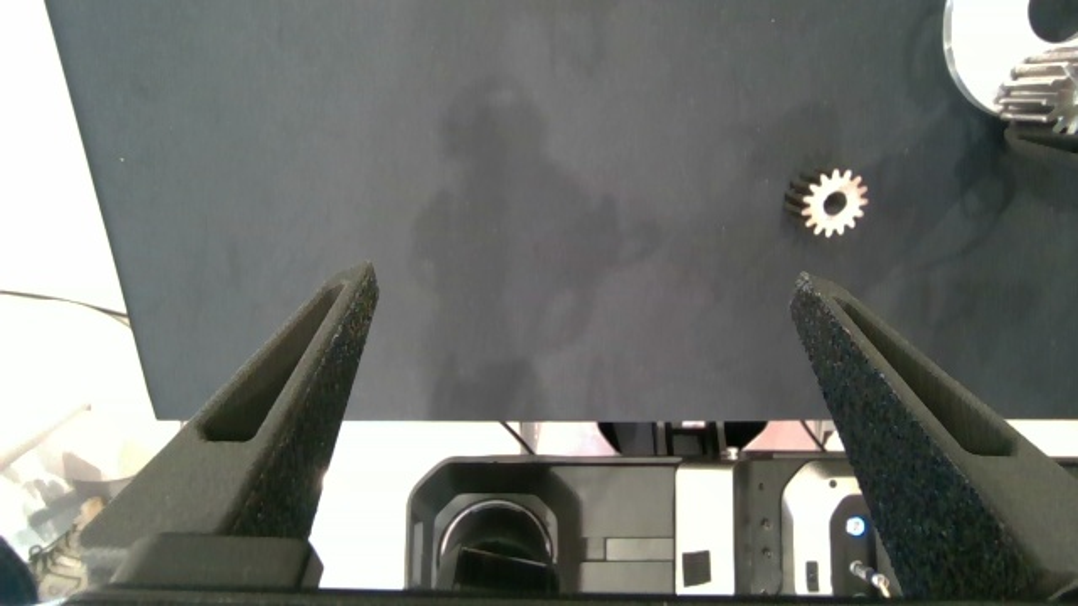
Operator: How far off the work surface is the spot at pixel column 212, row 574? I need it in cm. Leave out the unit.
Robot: 30.8
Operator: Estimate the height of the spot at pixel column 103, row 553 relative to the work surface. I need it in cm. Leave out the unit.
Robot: 30.5
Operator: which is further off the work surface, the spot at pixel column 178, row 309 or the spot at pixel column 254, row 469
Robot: spot at pixel column 254, row 469
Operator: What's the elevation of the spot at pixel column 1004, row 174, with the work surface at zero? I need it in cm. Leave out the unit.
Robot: 0.0
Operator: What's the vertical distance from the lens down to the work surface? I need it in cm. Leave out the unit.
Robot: 35.6
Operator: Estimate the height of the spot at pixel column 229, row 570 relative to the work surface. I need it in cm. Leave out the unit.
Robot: 30.8
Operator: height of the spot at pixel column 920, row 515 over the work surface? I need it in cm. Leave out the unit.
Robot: 29.3
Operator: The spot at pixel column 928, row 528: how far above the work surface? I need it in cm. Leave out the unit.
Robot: 29.5
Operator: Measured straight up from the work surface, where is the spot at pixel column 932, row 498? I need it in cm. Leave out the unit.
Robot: 29.4
